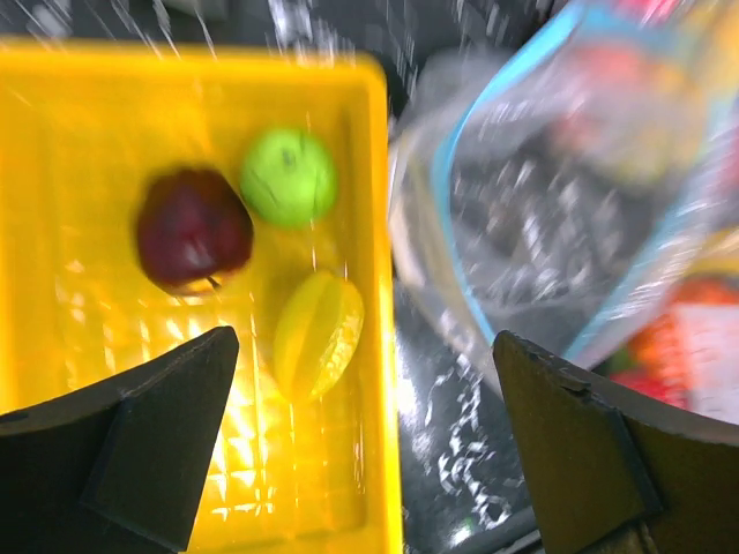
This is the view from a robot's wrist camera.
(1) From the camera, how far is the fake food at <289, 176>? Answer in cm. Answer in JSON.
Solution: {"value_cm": 28.9}
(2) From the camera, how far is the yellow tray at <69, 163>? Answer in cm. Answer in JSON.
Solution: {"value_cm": 31.6}
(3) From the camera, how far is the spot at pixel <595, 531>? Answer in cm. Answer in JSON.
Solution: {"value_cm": 8.4}
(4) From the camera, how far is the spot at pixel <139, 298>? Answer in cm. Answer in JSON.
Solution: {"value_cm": 33.3}
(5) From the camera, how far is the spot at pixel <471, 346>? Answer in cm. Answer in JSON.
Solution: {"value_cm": 39.5}
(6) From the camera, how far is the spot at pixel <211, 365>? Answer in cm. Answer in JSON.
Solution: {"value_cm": 12.0}
